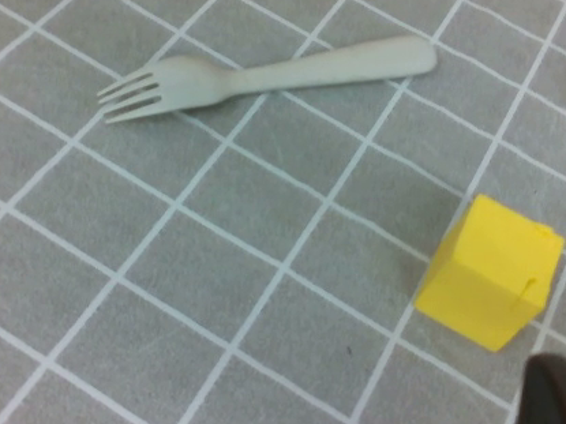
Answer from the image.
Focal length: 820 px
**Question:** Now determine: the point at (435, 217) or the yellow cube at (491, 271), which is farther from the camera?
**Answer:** It would be the point at (435, 217).

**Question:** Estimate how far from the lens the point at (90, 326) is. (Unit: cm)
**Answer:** The point at (90, 326) sits about 27.9 cm away.

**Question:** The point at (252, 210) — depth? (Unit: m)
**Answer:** It's 0.319 m away.

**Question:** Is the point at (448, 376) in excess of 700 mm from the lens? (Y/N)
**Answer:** N

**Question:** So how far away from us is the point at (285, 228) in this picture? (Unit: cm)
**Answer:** 31.8 cm, roughly.

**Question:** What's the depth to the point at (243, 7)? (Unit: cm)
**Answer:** That's 37.7 cm.

